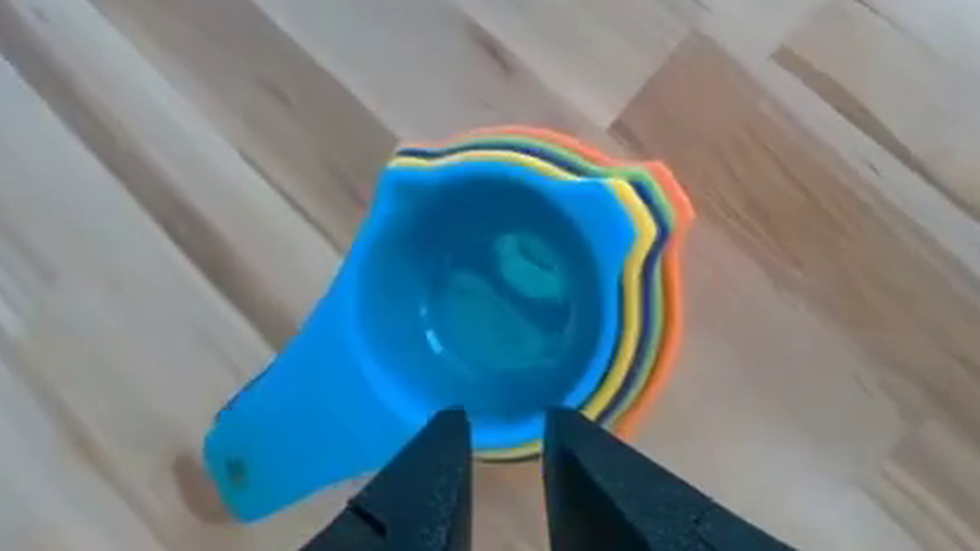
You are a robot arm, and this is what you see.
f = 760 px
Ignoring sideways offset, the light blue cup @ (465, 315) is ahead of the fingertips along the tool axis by 93 millimeters.
